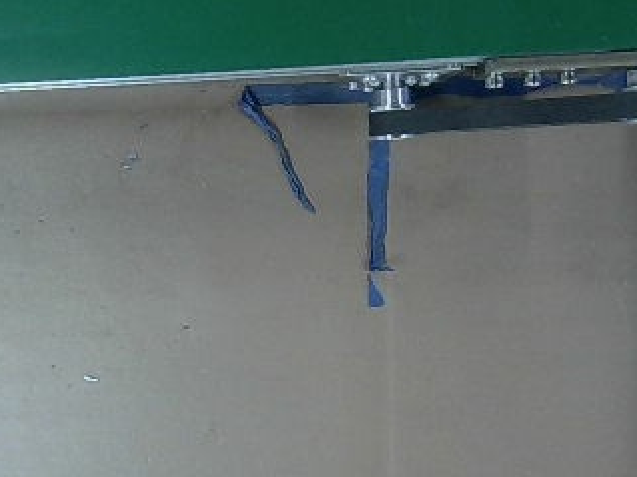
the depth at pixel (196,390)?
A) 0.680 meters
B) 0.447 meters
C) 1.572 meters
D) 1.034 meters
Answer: B) 0.447 meters
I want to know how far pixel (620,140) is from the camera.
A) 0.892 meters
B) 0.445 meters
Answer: B) 0.445 meters
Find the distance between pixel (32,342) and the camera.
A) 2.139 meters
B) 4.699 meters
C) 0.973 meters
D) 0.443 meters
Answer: D) 0.443 meters
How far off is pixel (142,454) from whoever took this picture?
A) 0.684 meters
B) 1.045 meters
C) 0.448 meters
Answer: C) 0.448 meters
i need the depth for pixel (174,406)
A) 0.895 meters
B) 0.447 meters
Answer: B) 0.447 meters
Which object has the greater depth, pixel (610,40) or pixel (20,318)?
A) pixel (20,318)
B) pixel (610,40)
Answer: A) pixel (20,318)
